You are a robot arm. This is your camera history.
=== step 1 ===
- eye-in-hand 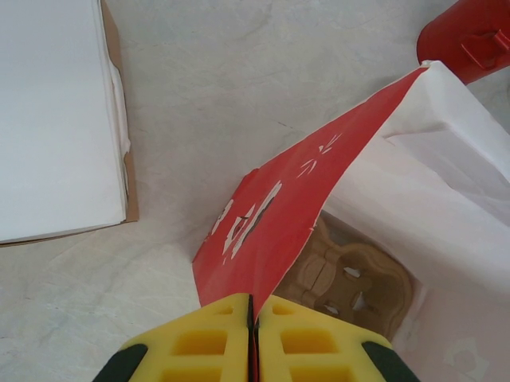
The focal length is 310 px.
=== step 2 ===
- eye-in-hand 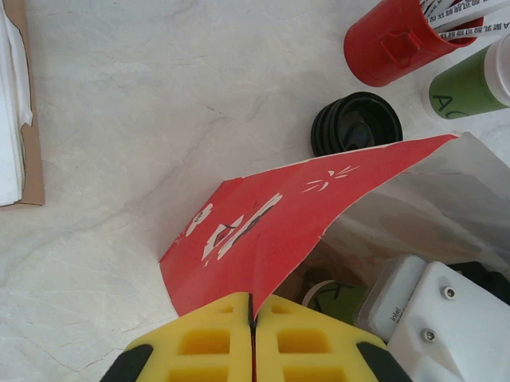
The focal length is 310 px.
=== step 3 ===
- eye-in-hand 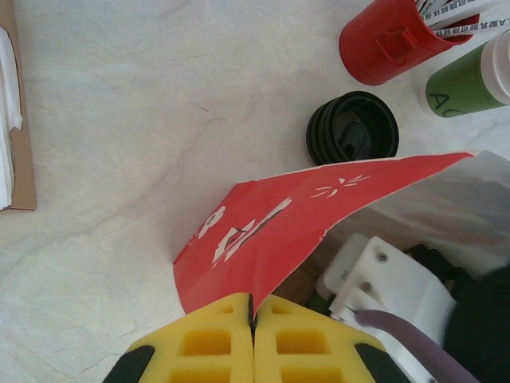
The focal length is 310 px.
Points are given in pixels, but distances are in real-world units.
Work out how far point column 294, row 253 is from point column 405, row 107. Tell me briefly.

Roughly 41.7cm in a straight line.

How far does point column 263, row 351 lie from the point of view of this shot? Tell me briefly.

Its depth is about 6.1cm.

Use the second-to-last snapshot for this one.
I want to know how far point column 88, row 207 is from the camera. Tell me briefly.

It's roughly 29.3cm from the lens.

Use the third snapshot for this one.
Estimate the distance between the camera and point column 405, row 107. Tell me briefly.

That's 43.0cm.

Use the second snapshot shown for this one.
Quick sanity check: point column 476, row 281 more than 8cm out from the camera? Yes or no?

yes

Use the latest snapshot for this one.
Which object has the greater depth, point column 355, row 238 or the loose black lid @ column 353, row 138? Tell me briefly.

Probably the loose black lid @ column 353, row 138.

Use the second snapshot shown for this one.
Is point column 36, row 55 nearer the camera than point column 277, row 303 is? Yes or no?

no

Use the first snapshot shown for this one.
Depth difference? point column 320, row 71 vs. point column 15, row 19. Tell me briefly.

Looks like 10.5cm.

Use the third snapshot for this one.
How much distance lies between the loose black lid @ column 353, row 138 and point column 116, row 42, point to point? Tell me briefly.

Approximately 26.5cm.

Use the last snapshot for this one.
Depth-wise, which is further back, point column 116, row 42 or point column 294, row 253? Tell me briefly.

Point column 116, row 42 is farther.

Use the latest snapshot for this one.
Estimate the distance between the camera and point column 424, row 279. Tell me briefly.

Depth: 16.6cm.

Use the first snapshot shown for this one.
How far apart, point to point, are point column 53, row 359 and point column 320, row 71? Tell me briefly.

Approximately 41.1cm.

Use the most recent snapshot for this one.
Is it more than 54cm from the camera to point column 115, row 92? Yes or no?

no

